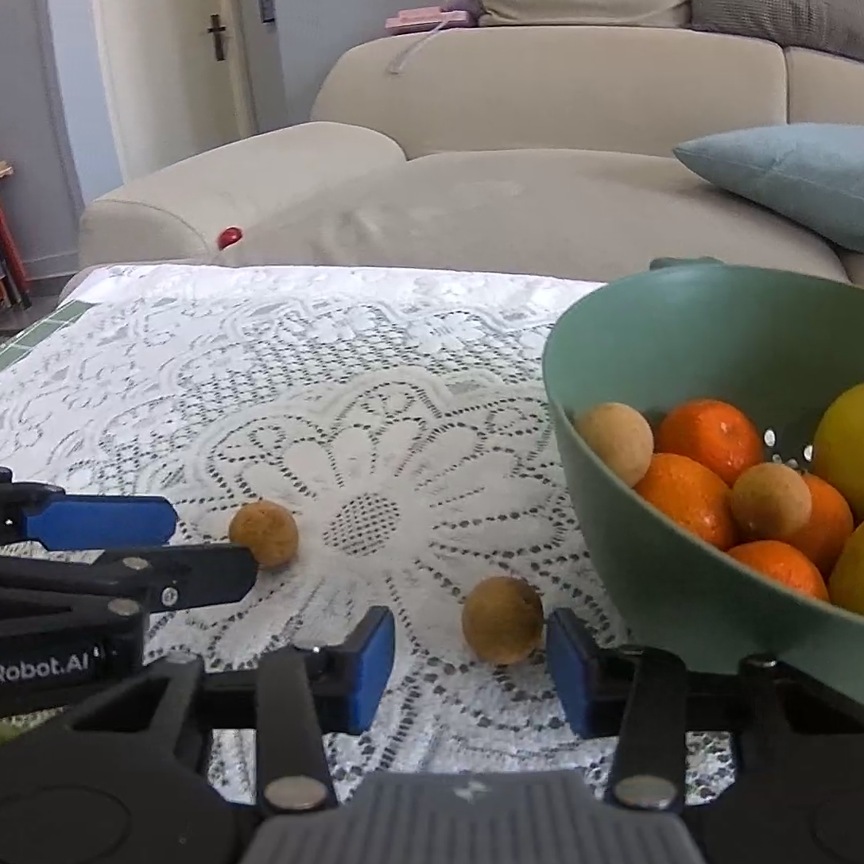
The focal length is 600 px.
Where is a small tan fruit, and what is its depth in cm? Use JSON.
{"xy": [501, 610], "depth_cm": 17.3}
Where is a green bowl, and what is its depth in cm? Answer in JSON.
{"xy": [774, 344], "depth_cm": 23.4}
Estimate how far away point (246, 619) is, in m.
0.202
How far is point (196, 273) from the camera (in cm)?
54.4
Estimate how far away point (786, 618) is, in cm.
9.7
